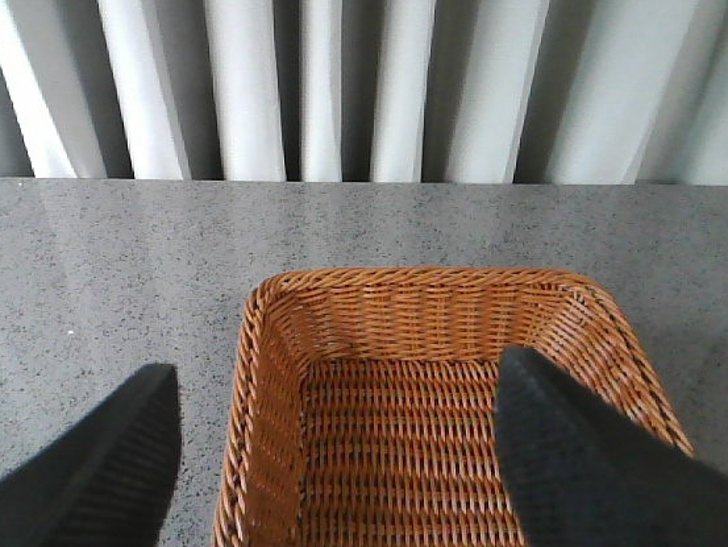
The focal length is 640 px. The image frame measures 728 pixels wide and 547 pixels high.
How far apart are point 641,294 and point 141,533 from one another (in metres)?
0.52

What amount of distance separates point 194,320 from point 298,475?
0.527 ft

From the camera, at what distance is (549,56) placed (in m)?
0.59

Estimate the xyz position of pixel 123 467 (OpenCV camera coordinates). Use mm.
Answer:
(-32, 25, 87)

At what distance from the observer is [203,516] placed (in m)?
0.38

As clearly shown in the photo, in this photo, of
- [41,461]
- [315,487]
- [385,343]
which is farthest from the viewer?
[385,343]

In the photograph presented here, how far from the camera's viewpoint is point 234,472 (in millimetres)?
332

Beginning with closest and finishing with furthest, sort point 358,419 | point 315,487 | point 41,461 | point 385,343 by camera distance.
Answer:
point 41,461 → point 315,487 → point 358,419 → point 385,343

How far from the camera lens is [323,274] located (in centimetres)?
44.1

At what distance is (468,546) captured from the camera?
368 millimetres

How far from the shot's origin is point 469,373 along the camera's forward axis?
0.45m

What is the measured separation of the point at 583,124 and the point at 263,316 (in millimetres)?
382

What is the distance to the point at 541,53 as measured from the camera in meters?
0.58

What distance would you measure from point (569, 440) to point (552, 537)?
16 mm

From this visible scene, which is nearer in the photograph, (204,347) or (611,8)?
(204,347)

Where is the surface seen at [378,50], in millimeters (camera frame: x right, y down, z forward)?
(13, -202, 577)

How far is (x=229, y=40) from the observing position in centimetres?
54.9

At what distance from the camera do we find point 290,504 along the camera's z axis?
0.37m

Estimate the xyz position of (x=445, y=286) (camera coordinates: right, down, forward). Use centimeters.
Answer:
(5.6, 0.9, 44.5)

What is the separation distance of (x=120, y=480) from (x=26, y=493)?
0.01 meters

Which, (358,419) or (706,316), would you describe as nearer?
(358,419)

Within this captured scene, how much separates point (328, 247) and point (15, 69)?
1.002 ft

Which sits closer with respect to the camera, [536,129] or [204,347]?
[204,347]
